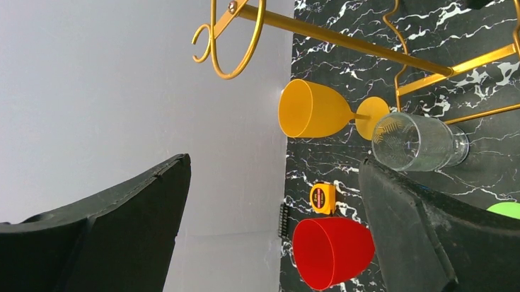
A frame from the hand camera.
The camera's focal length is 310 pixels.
> How far forward is the gold rack at pixel (x=240, y=9), measured from the fingertips along where the gripper points?
12 centimetres.
> In image terms, is the gold rack at pixel (x=240, y=9) left of the end effector?
Yes.
